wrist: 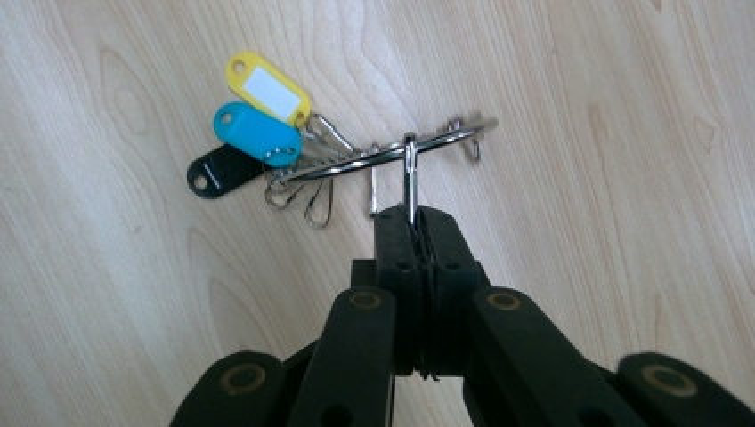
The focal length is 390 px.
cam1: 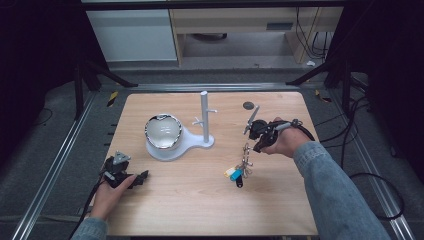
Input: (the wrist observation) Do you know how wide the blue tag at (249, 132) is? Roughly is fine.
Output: 2 cm.
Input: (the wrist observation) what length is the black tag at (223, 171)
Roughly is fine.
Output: 3 cm.
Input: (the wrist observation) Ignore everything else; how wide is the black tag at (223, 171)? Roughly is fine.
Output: 2 cm.
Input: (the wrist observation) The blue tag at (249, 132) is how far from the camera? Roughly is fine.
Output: 18 cm.
